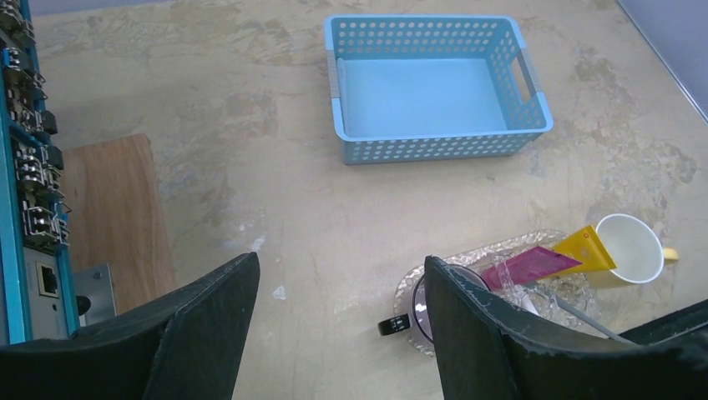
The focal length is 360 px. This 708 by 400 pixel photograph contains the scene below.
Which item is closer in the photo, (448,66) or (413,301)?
(413,301)

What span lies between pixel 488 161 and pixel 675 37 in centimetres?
50.6

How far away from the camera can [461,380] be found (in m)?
0.09

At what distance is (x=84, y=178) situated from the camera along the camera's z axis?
0.46 metres

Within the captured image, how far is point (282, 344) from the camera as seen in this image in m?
0.43

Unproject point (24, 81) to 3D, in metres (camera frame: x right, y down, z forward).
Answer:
(-0.181, -0.065, 0.194)

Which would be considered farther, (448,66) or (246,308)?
(448,66)

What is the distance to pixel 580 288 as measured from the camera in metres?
0.42

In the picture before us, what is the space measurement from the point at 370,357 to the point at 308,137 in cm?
31.3

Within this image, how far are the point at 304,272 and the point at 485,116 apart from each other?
375 millimetres

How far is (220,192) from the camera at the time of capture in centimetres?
48.7

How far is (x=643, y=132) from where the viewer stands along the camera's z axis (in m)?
0.60

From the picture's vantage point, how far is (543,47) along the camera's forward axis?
65.2cm

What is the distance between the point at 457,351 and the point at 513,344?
0.118ft

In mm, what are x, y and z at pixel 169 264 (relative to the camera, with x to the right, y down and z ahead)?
(-233, 77, 439)

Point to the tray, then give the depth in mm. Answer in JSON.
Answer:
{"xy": [501, 247], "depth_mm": 500}

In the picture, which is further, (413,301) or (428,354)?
(428,354)

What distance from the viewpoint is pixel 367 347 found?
17.17 inches
